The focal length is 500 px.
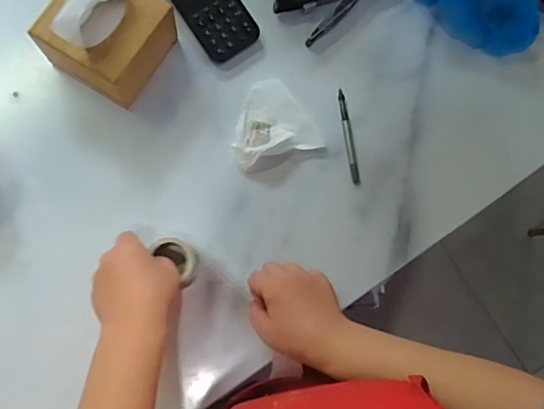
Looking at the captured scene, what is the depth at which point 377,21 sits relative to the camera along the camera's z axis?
25.64 inches

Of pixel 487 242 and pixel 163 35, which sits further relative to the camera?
pixel 487 242

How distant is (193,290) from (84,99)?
0.27 m

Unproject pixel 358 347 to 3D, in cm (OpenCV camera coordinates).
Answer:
(8.0, 13.3, 47.4)

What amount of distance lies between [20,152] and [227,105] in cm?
25.3

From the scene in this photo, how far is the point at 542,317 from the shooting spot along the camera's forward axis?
1422mm

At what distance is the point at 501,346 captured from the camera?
56.54 inches

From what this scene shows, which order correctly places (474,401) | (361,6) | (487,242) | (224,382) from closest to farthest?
(474,401) → (224,382) → (361,6) → (487,242)

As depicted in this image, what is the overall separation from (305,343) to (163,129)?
308mm

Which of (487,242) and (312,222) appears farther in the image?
(487,242)

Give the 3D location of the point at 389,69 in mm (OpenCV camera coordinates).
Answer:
(153, -176, 645)

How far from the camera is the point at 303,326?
49.4 centimetres

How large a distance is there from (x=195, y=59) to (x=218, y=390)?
0.40 metres

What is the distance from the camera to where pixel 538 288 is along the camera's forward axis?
1.42 meters

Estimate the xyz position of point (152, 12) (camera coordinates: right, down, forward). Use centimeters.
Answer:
(-13.5, -21.7, 54.8)

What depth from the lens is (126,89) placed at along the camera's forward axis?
1.907 ft

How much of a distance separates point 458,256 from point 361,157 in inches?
35.93

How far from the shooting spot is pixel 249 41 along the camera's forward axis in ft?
2.06

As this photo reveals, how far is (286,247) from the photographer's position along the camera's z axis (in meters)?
0.60

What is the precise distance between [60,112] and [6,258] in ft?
0.60

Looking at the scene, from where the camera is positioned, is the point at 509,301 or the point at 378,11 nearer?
the point at 378,11

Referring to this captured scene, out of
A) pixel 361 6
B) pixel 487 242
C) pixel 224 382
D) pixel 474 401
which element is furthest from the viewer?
pixel 487 242

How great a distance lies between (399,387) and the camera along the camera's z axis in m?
0.37
